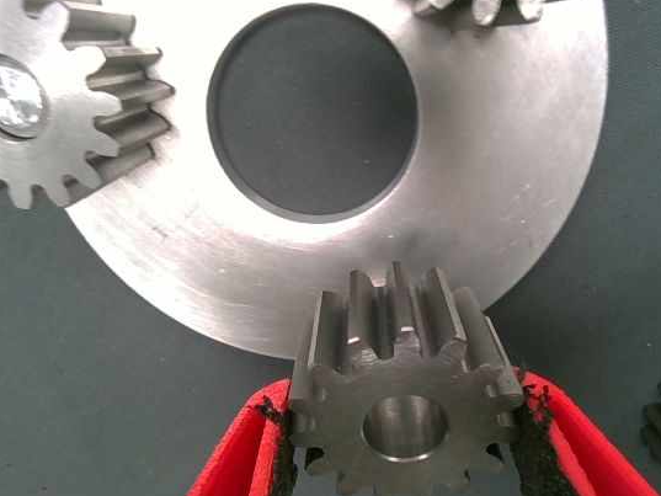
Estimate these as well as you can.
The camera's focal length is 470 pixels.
Query: Quick check: width of the small gear located at (x=427, y=341)?
Result: Approx. 0.040m
Query: depth check: the small gear located at (x=427, y=341) vs the shiny round steel plate located at (x=512, y=95), which is farther
Result: The shiny round steel plate
Query: Judging from the image, how far is the small gear located at (x=427, y=341) from the shiny round steel plate located at (x=512, y=95)?
Result: Approx. 0.064m
